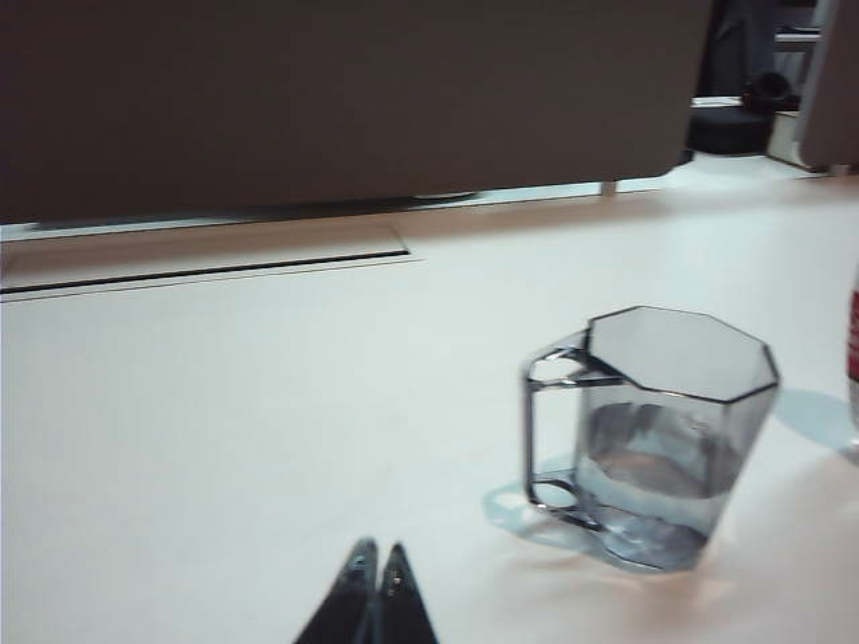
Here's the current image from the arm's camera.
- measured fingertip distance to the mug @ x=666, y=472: 7.9 inches
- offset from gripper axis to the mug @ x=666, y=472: right: 4.1 inches / down: 4.1 inches
